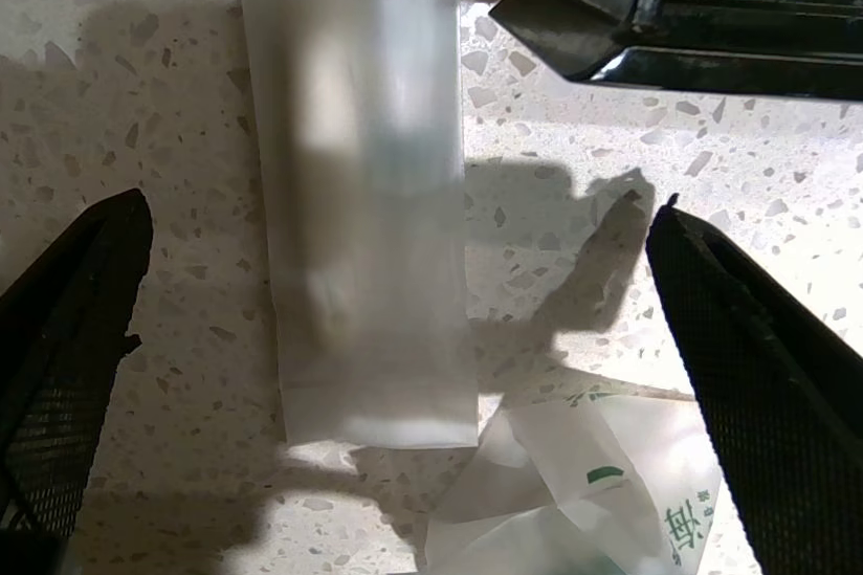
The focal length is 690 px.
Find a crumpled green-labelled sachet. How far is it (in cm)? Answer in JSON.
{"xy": [584, 507], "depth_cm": 13.2}
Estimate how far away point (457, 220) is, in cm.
13.4
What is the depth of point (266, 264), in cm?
13.8
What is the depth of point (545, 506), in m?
0.139
